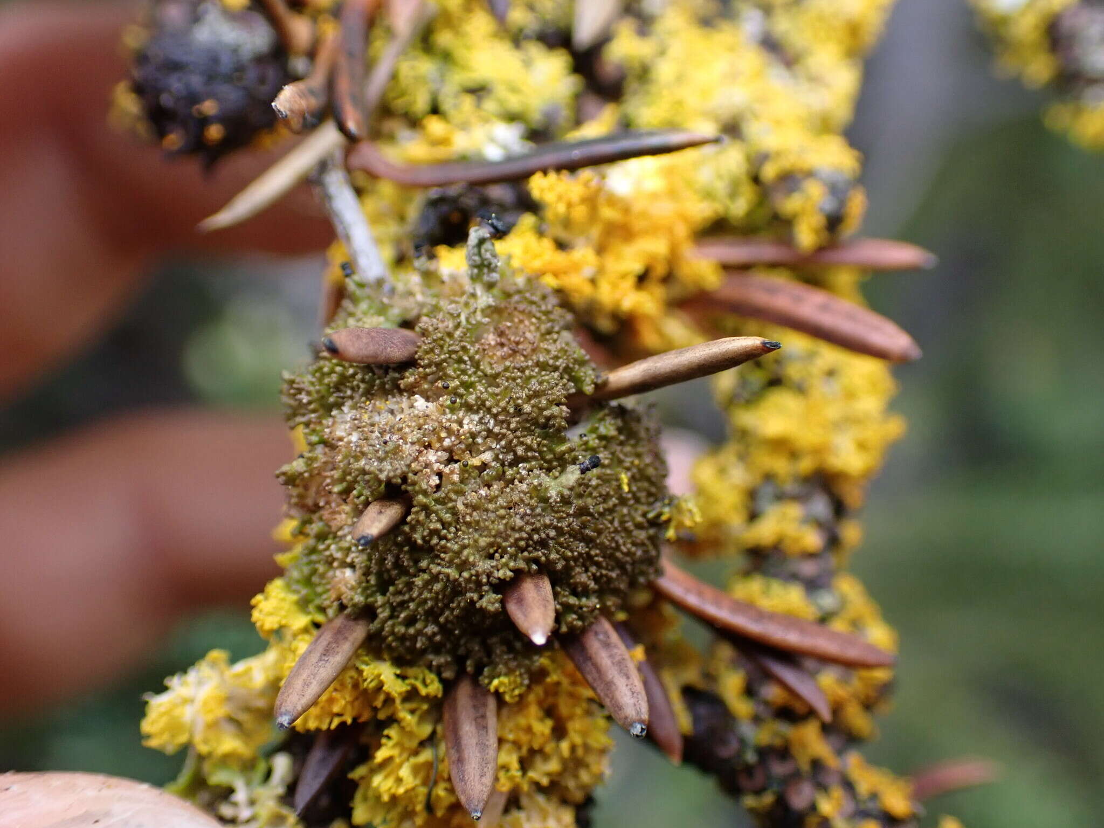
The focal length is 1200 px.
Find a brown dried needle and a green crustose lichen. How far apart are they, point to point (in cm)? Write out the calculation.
Brown dried needle: at (529, 159), depth ≈ 6.5 cm
Green crustose lichen: at (469, 470), depth ≈ 5.7 cm
Offset in the image plane ≈ 1.7 cm
Depth offset = 6.5 - 5.7 = 0.8 cm
Straight-line distance = sqrt(offset in the image plane^2 + depth offset^2) = sqrt(1.7^2 + 0.8^2) = 1.9 cm
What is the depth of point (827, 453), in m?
0.076
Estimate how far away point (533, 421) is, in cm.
5.8
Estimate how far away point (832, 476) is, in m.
0.077
